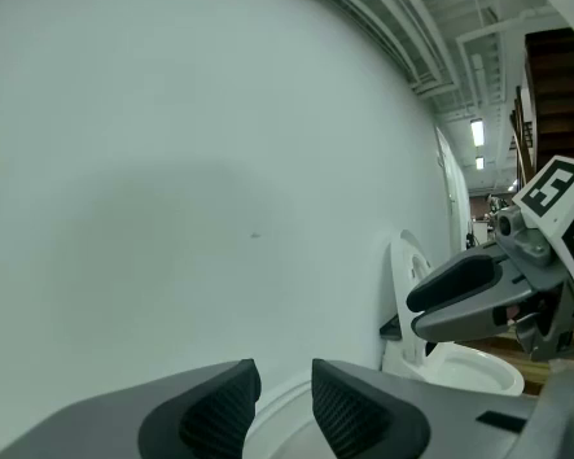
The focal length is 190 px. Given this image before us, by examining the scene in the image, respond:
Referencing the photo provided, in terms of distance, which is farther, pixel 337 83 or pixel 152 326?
pixel 337 83

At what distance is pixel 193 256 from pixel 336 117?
732 millimetres

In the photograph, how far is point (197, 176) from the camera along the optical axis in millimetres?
392

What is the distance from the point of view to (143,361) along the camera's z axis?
0.869 ft

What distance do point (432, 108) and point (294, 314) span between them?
12.018 ft

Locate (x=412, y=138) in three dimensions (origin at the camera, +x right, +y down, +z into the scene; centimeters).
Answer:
(99.6, -76.1, 139.2)

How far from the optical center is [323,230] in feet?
1.969

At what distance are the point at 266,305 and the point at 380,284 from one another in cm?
58.6

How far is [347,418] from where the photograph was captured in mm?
56

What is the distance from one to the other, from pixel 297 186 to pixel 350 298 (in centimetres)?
42.9

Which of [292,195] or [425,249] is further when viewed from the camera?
[425,249]

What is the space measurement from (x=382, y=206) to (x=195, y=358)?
92.3 cm

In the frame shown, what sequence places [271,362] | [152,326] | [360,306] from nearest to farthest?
[152,326] → [271,362] → [360,306]

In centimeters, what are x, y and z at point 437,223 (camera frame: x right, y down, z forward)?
(138.2, -9.6, 157.6)

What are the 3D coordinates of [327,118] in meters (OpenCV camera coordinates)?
(0.149, -0.419, 0.701)

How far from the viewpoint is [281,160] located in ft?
1.761

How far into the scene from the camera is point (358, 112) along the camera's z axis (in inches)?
34.12

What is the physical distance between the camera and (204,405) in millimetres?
55

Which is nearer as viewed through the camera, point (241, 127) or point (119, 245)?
point (119, 245)

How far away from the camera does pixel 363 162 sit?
0.814m

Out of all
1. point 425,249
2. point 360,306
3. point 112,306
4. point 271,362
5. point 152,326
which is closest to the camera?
point 112,306

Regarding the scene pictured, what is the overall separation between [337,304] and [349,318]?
97 millimetres

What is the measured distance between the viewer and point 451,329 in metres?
0.115
